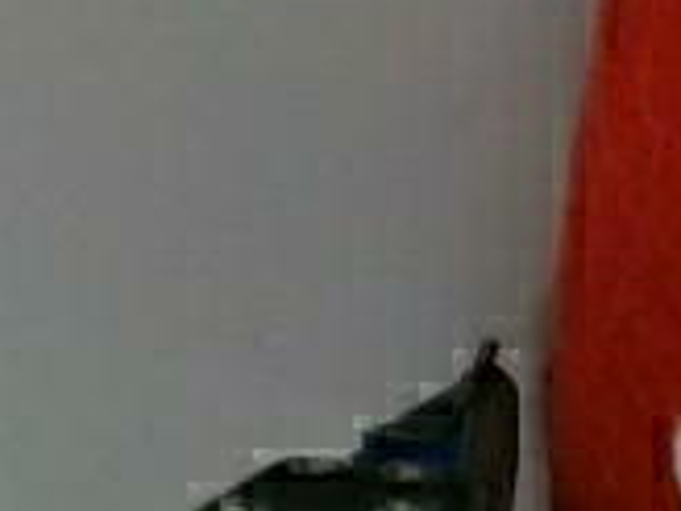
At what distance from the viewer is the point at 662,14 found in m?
0.144

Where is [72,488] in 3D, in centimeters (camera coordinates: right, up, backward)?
(-3.3, -2.9, -17.3)

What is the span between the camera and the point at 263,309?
16.9cm

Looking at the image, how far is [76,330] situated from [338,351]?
0.033 metres

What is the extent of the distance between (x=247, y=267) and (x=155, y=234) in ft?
0.040

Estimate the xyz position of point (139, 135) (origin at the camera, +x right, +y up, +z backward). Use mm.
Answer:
(-25, 15, -167)

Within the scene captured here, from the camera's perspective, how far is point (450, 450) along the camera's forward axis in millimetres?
131

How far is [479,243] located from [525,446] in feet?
0.087

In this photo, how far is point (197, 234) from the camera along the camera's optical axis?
168 mm

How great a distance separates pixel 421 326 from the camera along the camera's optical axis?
6.58 inches

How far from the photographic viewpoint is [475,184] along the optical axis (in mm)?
164

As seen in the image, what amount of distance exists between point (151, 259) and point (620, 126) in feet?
0.205

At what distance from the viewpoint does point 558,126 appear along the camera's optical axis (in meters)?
0.162

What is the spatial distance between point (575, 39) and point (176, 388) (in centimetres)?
6.8

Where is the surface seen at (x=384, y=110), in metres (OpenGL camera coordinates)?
(0.005, 0.019, -0.164)

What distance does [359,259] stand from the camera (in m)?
0.167

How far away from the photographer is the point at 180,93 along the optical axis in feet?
0.544
